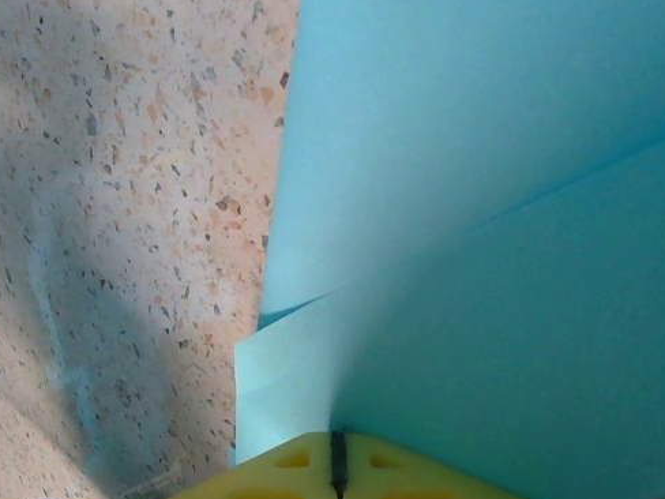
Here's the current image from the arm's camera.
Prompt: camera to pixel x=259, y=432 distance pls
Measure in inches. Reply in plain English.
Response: In camera coordinates, pixel x=259, y=432 has a depth of 4.1 in.

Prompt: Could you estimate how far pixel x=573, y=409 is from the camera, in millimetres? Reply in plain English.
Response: Seen from the camera, pixel x=573, y=409 lies at a depth of 62 mm.

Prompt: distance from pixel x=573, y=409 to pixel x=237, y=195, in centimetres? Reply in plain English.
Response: The straight-line distance between pixel x=573, y=409 and pixel x=237, y=195 is 6.1 cm.

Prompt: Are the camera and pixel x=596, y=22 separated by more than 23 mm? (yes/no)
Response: yes

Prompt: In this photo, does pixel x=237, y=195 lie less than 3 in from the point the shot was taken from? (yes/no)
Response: no

